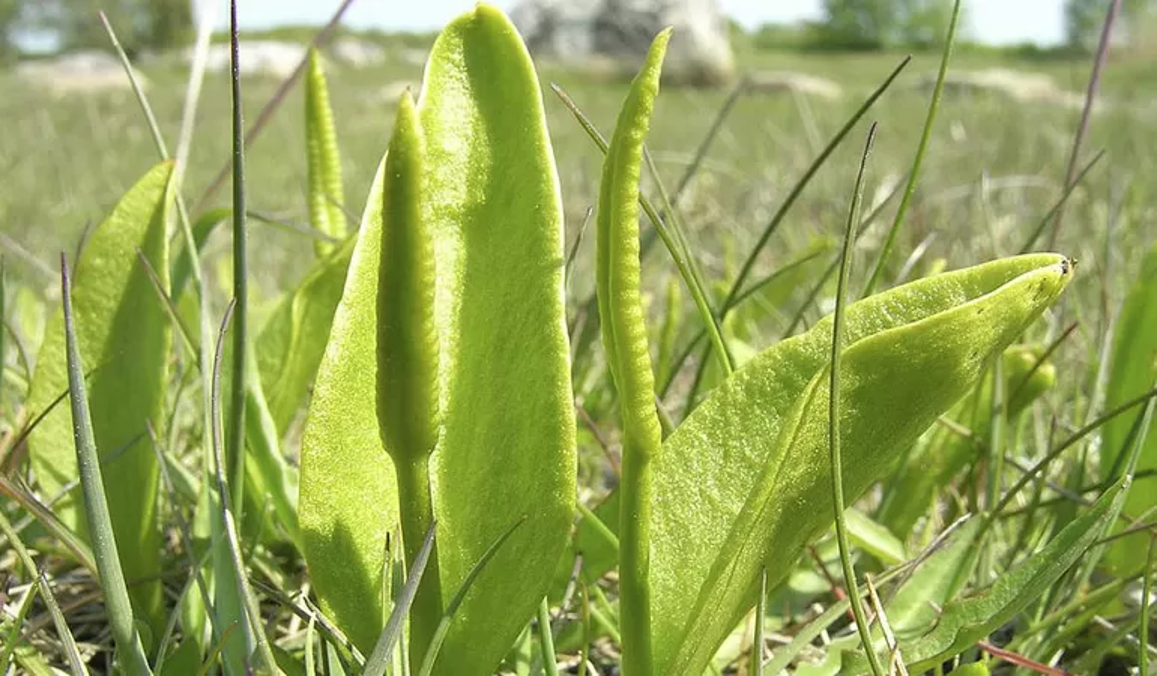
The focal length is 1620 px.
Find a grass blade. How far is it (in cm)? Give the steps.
Position in the image: (664, 235)
Endpoints: (556, 84), (731, 370)
Apparent span = sqrt((731 - 556)**2 + (370 - 84)**2) = 335 px
Physical span ~ 4.2 cm
Distance from the camera = focal length * physical span / apparent span = 1620 * 4.2 / 335 = 20.3 cm
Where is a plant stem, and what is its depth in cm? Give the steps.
Position in the image: (413, 544)
Endpoints: (412, 458), (415, 666)
Apparent span = sqrt((415 - 412)**2 + (666 - 458)**2) = 208 px
Physical span ~ 2.3 cm
Distance from the camera = focal length * physical span / apparent span = 1620 * 2.3 / 208 = 17.9 cm
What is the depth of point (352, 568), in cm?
19.0
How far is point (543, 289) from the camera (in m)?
0.18
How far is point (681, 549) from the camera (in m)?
0.19
